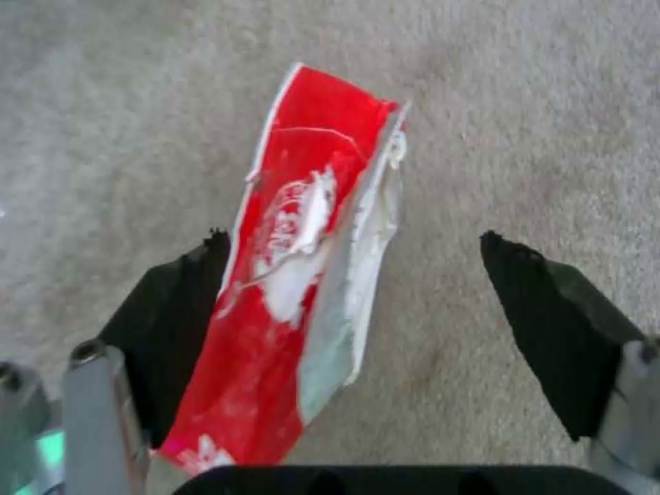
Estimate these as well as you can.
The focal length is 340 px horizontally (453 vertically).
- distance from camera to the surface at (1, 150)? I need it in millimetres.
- 183 millimetres.
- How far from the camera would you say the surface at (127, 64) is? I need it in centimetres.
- 19.5 centimetres.
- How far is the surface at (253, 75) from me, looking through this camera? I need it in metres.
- 0.200 metres.
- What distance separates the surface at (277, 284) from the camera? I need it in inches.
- 5.3 inches.
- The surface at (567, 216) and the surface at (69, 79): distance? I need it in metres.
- 0.298 metres.
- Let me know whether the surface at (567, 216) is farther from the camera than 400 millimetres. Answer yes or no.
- No.
